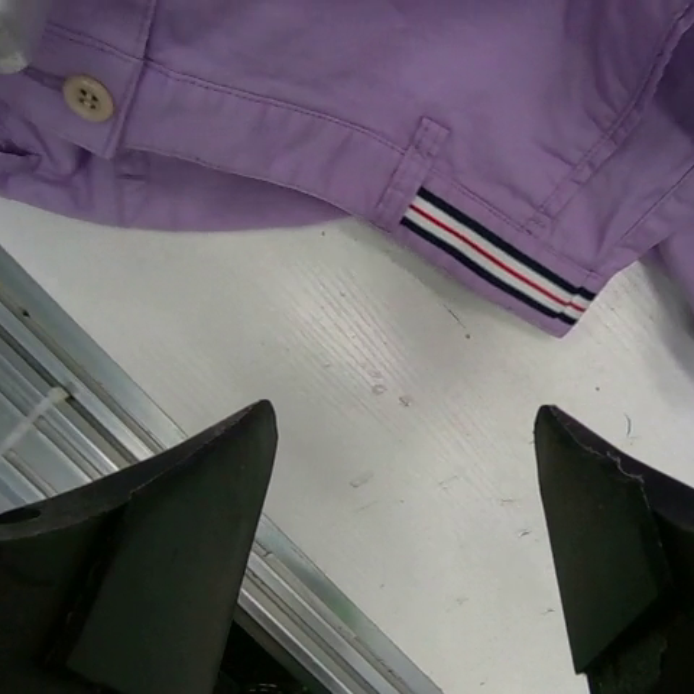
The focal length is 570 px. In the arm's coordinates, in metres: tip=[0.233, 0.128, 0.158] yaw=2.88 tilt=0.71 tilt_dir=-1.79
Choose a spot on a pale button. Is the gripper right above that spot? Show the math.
Pale button: at (86, 94)
Spot straight below the gripper: (427, 338)
Gap right in the picture: about -0.112 m
Gap up in the picture: about 0.094 m
Picture right, in the arm's axes = (cos(yaw), sin(yaw)) = (cos(2.88), sin(2.88)) = (-0.966, 0.259)
Picture up, in the arm's axes = (-sin(yaw), cos(yaw)) = (-0.259, -0.966)
Move = gap right * picture right + gap up * picture up = -0.112 * (-0.966, 0.259) + 0.094 * (-0.259, -0.966) = (0.084, -0.120) m
Target = tip + move = (0.233, 0.128) + (0.084, -0.120) = (0.317, 0.008) m
Distance to move = sqrt(0.084^2 + (-0.120)^2) = 0.146 m
Lined up (within 0.02 m)? 0.146 >= 0.02, so no
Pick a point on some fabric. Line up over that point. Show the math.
Fabric: at (529, 143)
Spot straight below the gripper: (427, 338)
Gap right in the picture: about 0.043 m
Gap up in the picture: about 0.087 m
Picture right, in the arm's axes = (cos(yaw), sin(yaw)) = (cos(2.88), sin(2.88)) = (-0.966, 0.259)
Picture up, in the arm's axes = (-sin(yaw), cos(yaw)) = (-0.259, -0.966)
Move = gap right * picture right + gap up * picture up = 0.043 * (-0.966, 0.259) + 0.087 * (-0.259, -0.966) = (-0.064, -0.073) m
Target = tip + move = (0.233, 0.128) + (-0.064, -0.073) = (0.169, 0.055) m
Distance to move = sqrt((-0.064)^2 + (-0.073)^2) = 0.097 m
Lined up before moving (within 0.02 m)? 0.097 >= 0.02, so no
